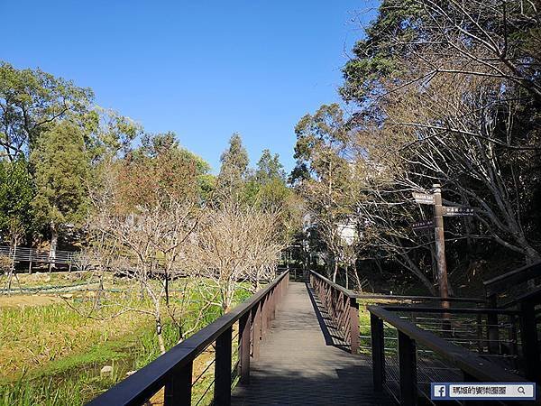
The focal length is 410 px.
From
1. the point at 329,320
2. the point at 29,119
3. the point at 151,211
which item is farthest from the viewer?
the point at 29,119

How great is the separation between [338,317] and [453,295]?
867 cm

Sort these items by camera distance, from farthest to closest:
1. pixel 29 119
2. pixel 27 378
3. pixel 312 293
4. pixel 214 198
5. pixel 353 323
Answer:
1. pixel 29 119
2. pixel 214 198
3. pixel 312 293
4. pixel 27 378
5. pixel 353 323

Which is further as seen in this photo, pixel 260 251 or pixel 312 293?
pixel 312 293

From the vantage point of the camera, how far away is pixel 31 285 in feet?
58.9

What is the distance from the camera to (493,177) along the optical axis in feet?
29.9

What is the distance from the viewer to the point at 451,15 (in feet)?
16.9

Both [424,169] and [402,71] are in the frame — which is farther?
[424,169]

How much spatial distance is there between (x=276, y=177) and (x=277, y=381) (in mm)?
35095

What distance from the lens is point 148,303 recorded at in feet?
35.3

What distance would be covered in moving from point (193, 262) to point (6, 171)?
808 inches

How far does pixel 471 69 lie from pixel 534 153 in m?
3.31

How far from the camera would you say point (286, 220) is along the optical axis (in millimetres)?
25938

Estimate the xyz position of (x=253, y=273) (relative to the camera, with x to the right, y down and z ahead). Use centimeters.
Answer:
(-50, 213, 1230)

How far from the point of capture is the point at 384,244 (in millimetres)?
14820

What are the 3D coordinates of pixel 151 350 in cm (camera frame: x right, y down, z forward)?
(-205, 255, 707)

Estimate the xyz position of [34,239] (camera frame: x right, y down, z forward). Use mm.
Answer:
(-15140, 2345, 26297)

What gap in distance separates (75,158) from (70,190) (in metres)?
2.05

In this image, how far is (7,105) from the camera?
29.4m

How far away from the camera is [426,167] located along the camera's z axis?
11.1m

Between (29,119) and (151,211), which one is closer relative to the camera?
(151,211)

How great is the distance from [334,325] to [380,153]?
5658 mm

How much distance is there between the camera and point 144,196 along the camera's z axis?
21.9 metres
